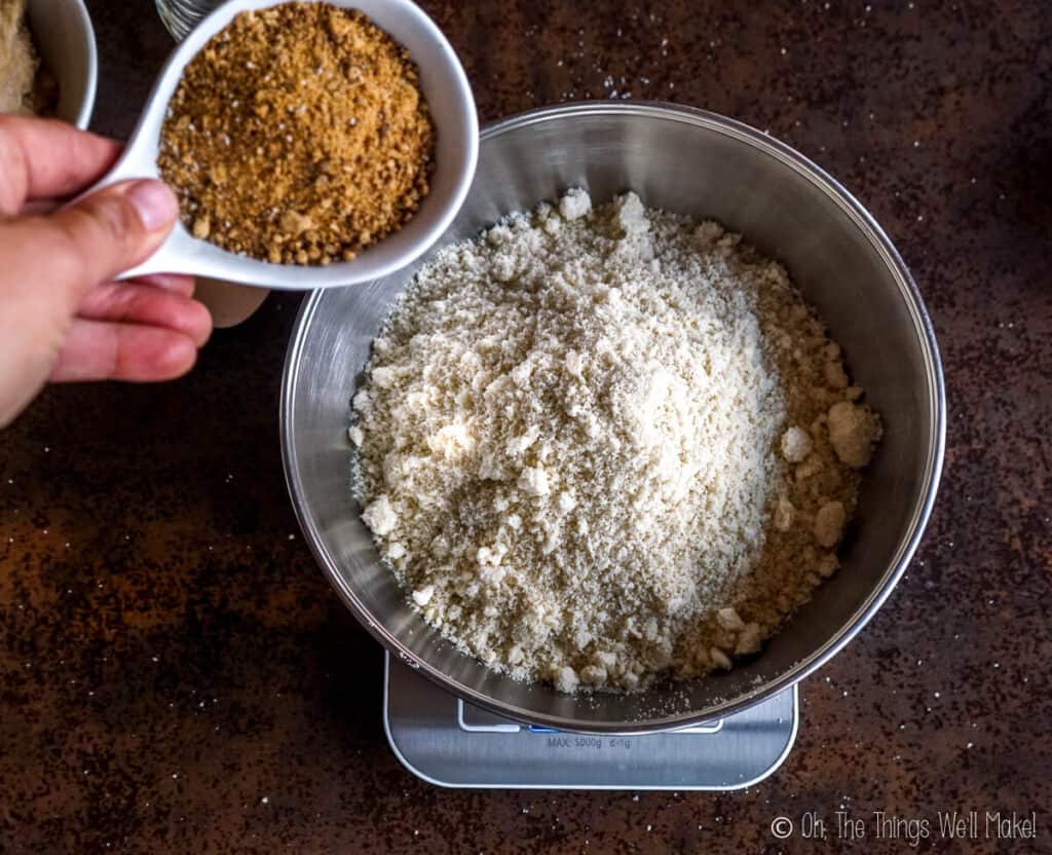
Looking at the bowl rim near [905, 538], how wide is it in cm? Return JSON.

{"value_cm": 22.6}

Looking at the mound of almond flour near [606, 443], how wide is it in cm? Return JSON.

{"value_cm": 18.1}

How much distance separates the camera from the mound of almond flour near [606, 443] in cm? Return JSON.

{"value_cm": 50.4}

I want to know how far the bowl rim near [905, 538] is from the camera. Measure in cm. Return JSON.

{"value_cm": 48.7}

